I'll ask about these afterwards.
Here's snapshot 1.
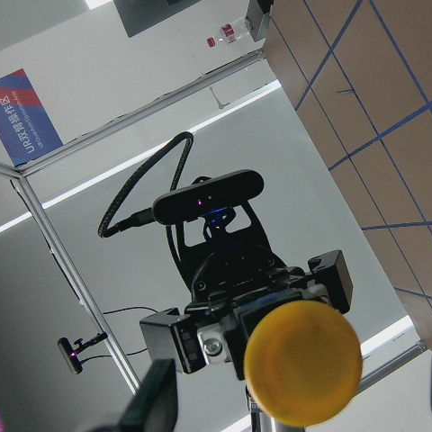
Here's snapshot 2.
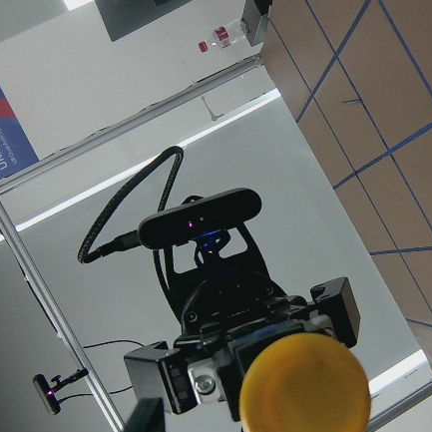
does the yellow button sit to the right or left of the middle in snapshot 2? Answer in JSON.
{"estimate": "right"}

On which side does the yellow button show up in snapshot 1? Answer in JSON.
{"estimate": "right"}

